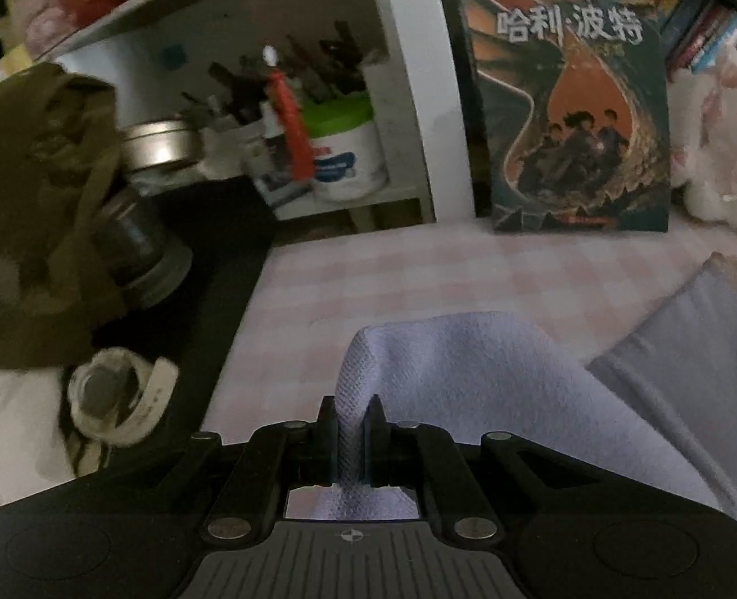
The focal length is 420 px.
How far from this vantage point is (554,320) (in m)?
0.27

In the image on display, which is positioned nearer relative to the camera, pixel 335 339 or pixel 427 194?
pixel 335 339

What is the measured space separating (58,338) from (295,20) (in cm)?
48.6

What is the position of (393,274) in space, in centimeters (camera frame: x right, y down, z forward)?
(2.1, -2.1, 34.9)

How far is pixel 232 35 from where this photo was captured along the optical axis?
1.661 feet

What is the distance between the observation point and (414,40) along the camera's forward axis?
0.28m

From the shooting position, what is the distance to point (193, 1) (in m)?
0.46

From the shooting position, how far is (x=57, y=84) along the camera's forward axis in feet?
0.85

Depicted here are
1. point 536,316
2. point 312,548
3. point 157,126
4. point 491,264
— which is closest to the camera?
point 312,548

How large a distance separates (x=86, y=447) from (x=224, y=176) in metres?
0.32

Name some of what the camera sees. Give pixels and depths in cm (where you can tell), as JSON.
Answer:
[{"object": "olive bag", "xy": [10, 214], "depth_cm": 22.3}, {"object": "white tub", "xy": [347, 152], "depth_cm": 41.3}, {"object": "large book", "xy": [572, 102], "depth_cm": 28.0}, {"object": "pale lilac garment", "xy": [493, 366], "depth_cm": 16.8}, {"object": "pink checked cloth", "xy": [353, 287], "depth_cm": 34.8}, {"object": "white plush toy", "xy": [735, 141]}]

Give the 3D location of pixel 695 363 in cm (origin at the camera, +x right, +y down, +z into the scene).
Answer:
(20.8, 3.9, 20.5)

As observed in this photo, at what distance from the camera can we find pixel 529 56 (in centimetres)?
27.5

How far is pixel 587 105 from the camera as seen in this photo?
27.7cm

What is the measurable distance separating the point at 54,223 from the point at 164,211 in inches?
5.15

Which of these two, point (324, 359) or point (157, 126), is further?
point (157, 126)

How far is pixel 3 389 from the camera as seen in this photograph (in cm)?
22.8

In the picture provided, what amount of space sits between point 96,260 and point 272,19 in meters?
0.43
